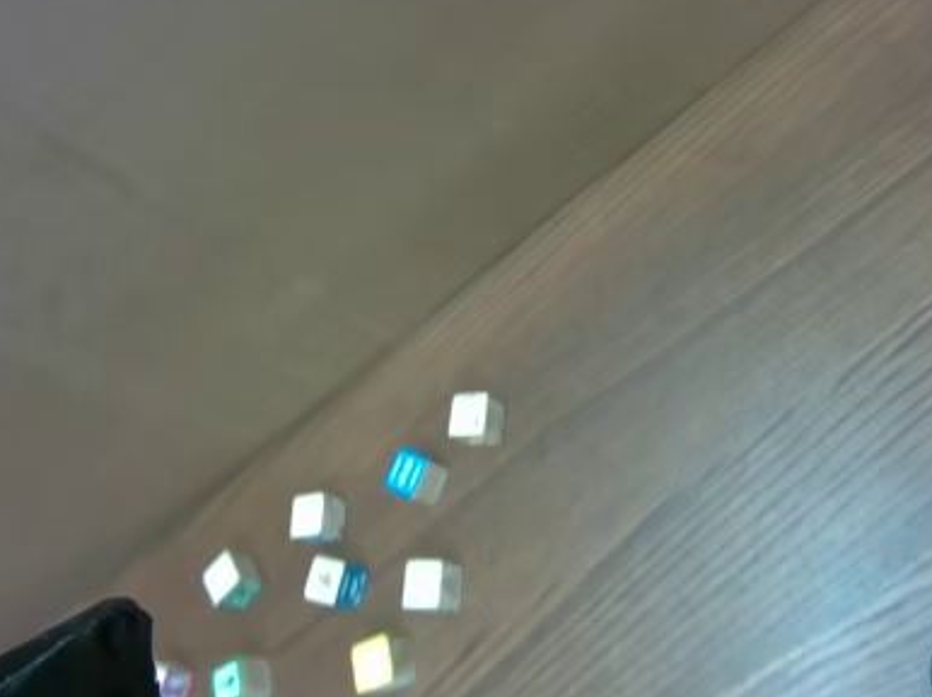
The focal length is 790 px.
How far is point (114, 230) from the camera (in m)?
0.46
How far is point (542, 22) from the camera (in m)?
0.50
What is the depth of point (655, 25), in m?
0.55
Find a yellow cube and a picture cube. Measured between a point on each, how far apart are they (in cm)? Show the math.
Yellow cube: at (380, 654), depth ≈ 54.3 cm
Picture cube: at (433, 577), depth ≈ 54.8 cm
Gap across the image ≈ 6.4 cm
Depth gap = 54.8 - 54.3 = 0.5 cm
Distance = √(gap across the image² + depth gap²) = √(6.4² + 0.5²) = 6.4 cm
